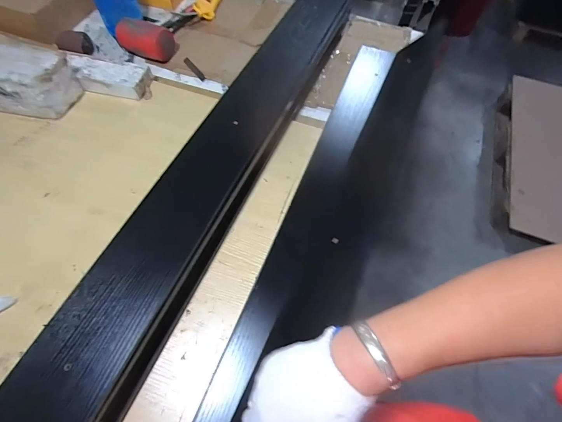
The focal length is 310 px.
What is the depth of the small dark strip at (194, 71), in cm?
79.3
